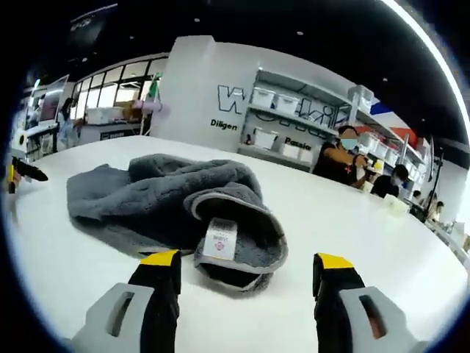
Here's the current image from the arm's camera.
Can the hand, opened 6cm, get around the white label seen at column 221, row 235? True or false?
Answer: True
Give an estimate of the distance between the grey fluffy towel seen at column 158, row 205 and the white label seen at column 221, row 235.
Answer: Around 8.7cm, point to point.
